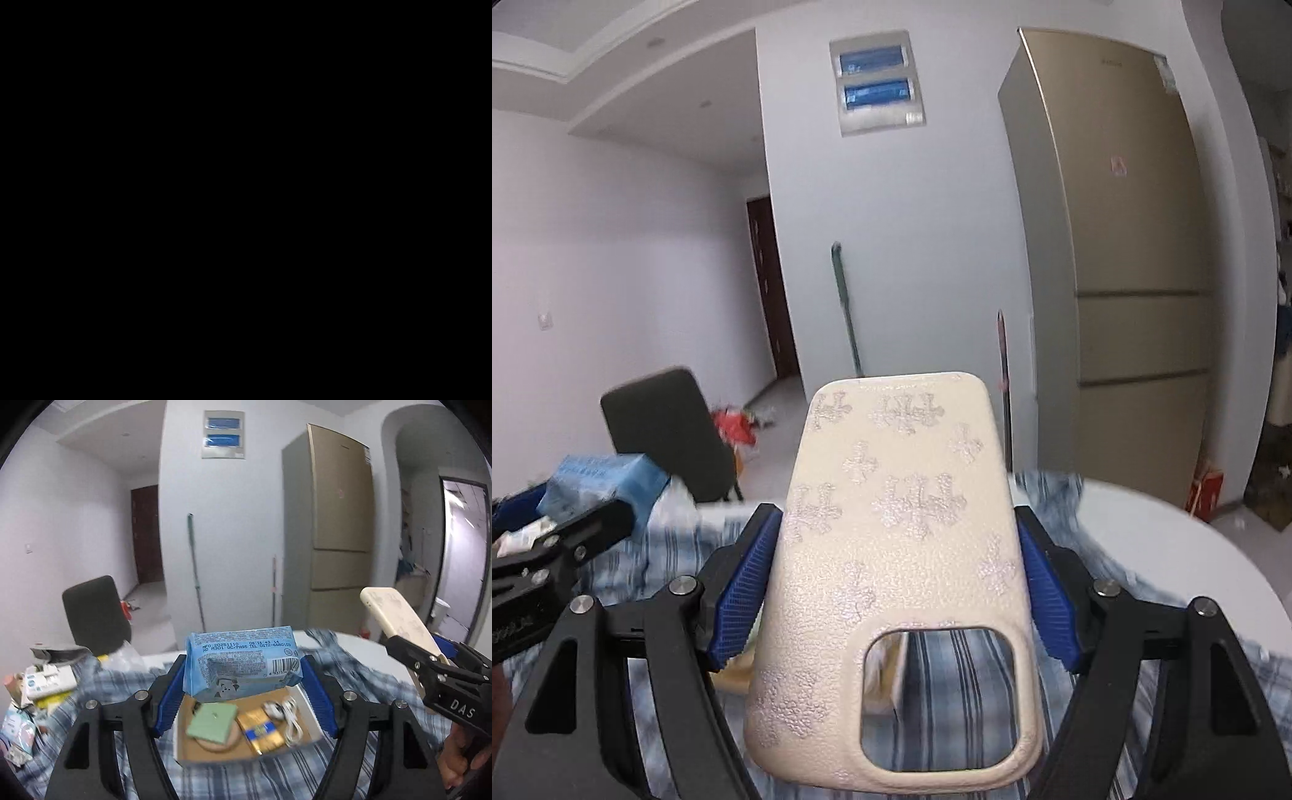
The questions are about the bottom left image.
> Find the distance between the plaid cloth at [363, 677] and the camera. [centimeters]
roughly 35.1 cm
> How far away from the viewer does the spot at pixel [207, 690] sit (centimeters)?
roughly 10.2 cm
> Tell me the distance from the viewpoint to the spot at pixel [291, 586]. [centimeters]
roughly 140.8 cm
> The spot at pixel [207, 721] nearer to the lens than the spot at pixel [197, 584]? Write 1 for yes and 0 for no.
1
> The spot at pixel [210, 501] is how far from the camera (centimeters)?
roughly 120.3 cm
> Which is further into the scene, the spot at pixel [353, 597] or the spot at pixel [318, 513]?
the spot at pixel [353, 597]
